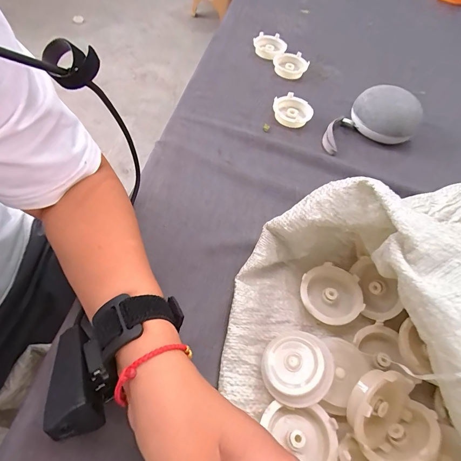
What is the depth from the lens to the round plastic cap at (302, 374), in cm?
24.7
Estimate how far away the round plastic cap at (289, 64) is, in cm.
51.8
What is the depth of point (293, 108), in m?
0.440
